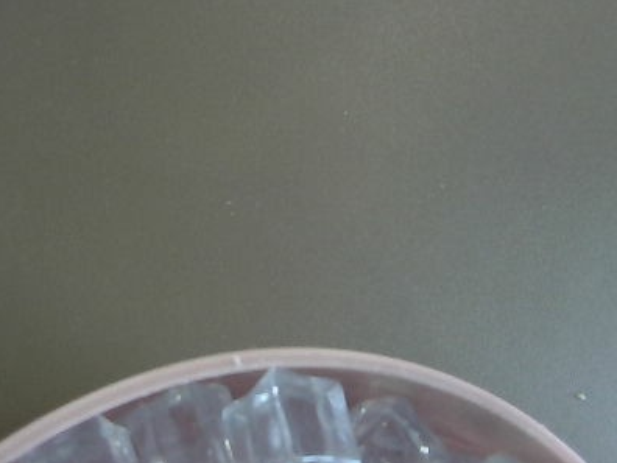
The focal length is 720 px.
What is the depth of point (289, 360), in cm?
14.3
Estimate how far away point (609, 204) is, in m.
0.281
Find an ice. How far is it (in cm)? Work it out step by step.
Pixel: (290, 432)
Endpoints: (230, 444), (348, 413)
Size in the image = sqrt((348 - 230)^2 + (444 - 413)^2) = 122 px
Actual size: about 2.7 cm
Depth = focal length * actual size / size in the image = 720 * 2.7 / 122 = 15.9 cm
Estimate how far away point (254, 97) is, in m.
0.247
